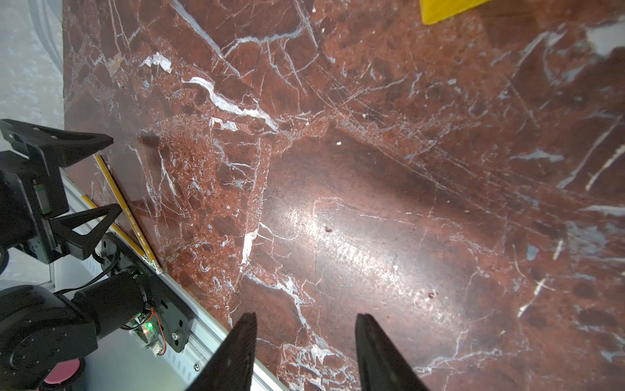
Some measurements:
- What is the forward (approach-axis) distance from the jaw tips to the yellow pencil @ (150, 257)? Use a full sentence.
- Ignoring sideways offset, the yellow pencil @ (150, 257) is ahead of the fingertips along the approach axis by 17.1 centimetres.
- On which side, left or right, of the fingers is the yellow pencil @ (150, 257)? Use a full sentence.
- Measured against the claw, the yellow pencil @ (150, 257) lies left.
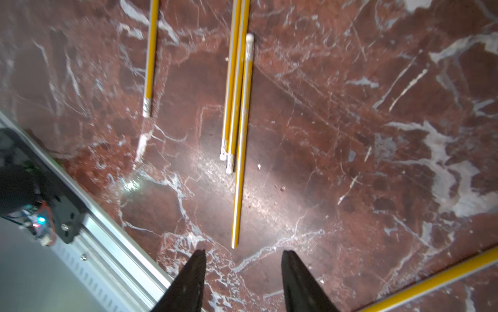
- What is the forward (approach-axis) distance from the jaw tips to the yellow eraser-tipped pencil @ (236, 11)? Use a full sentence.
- Ignoring sideways offset, the yellow eraser-tipped pencil @ (236, 11) is ahead of the fingertips along the approach axis by 12.7 centimetres.
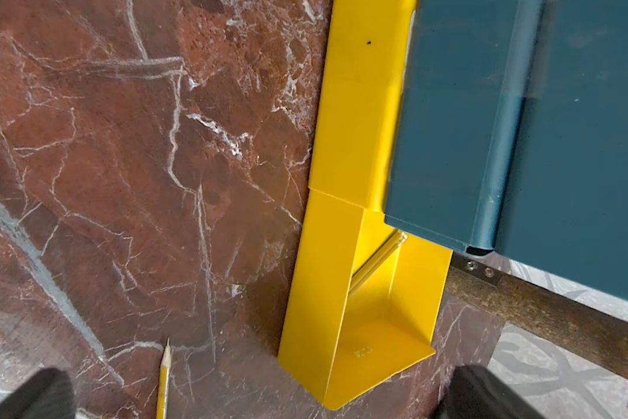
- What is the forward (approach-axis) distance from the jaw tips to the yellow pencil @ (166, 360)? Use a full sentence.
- Ignoring sideways offset, the yellow pencil @ (166, 360) is ahead of the fingertips along the approach axis by 13.1 centimetres.
